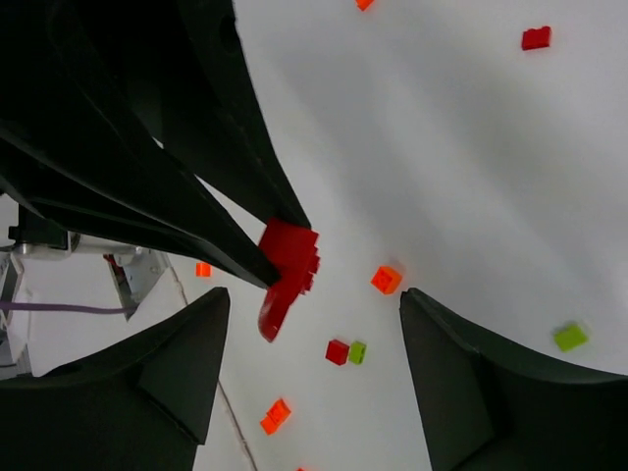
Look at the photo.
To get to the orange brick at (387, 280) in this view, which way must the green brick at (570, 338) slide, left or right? Left.
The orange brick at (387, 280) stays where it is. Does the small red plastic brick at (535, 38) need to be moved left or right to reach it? Left.
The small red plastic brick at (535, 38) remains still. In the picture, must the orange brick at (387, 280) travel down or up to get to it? Up.
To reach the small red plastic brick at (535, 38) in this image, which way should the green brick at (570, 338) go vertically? Up.
